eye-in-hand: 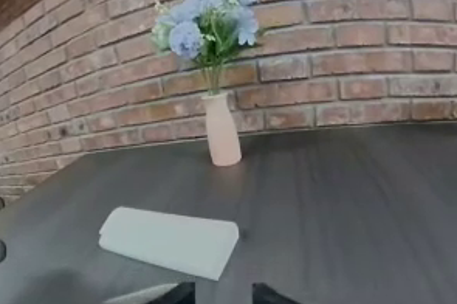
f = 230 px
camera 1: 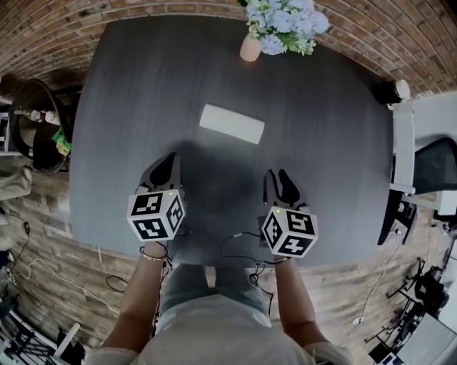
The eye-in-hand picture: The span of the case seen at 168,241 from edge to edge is 5.8cm.
